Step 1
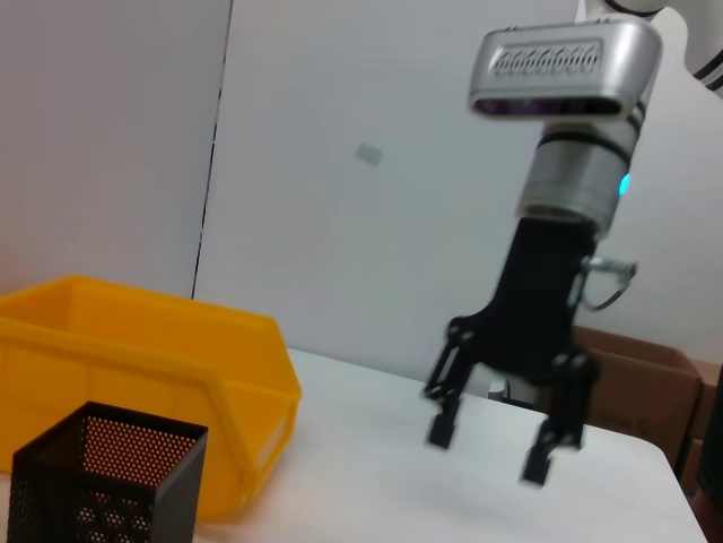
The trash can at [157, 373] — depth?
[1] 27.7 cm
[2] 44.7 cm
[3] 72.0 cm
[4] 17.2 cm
2
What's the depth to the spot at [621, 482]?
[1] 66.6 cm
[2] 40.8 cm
1
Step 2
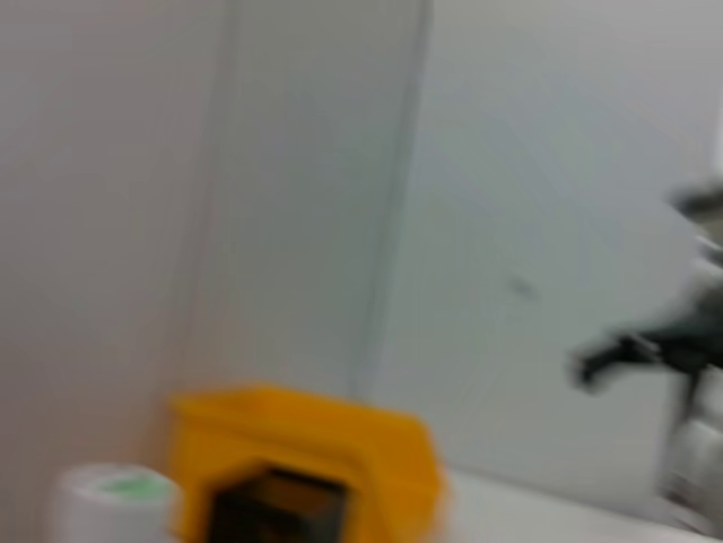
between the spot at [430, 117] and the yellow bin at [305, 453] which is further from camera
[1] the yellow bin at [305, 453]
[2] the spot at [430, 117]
2
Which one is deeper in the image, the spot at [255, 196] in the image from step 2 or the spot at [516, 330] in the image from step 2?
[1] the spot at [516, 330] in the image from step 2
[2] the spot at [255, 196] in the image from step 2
1
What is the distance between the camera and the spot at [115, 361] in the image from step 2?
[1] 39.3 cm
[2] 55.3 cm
2
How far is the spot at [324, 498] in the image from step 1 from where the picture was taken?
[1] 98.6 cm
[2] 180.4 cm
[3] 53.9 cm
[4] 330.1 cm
3
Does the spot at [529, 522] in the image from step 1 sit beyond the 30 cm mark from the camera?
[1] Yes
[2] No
1
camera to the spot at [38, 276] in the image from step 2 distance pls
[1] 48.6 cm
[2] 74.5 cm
1
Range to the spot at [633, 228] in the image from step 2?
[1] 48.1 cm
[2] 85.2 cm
2
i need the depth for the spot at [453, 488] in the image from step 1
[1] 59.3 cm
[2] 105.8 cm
1
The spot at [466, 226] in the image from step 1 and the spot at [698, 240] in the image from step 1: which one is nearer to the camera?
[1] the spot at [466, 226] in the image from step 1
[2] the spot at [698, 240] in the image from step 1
1
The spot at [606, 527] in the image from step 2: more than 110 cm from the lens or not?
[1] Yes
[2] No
2
